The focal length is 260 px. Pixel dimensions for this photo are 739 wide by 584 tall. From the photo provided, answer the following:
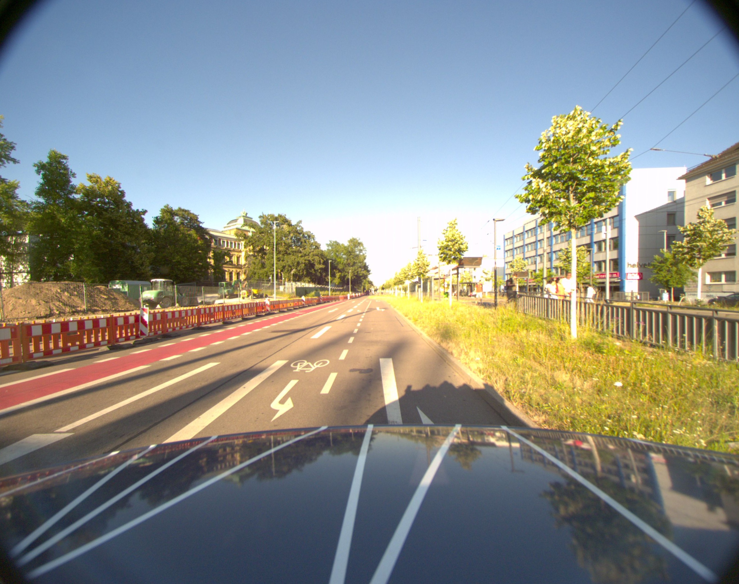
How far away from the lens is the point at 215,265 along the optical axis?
72.3 metres

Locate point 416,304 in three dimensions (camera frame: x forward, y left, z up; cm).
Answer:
(2359, -411, -82)

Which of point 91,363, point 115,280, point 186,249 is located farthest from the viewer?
point 186,249

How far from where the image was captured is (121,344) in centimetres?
882

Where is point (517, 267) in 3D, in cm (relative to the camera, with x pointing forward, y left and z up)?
(3478, -1964, 372)

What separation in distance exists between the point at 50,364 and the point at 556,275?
60.8m

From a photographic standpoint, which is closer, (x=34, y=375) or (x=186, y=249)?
(x=34, y=375)

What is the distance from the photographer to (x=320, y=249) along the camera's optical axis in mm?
70725

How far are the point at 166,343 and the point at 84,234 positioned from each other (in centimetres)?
3653

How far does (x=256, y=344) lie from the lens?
8855 millimetres

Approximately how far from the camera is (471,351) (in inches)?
246

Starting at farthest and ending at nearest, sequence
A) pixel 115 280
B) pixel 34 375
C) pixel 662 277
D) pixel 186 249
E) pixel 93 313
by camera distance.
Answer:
pixel 186 249 → pixel 115 280 → pixel 662 277 → pixel 93 313 → pixel 34 375

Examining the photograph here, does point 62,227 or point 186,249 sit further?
point 186,249

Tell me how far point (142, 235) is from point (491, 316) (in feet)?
161

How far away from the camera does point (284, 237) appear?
67553 mm

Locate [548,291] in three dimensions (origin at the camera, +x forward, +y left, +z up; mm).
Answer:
(9294, -6365, 120)

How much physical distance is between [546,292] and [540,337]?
3064 mm

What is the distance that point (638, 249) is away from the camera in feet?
126

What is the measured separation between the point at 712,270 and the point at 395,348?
139 feet

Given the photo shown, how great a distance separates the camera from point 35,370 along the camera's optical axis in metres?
6.24

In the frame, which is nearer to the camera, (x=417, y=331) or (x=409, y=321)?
(x=417, y=331)

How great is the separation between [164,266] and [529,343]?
50809mm

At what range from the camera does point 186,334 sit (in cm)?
1216
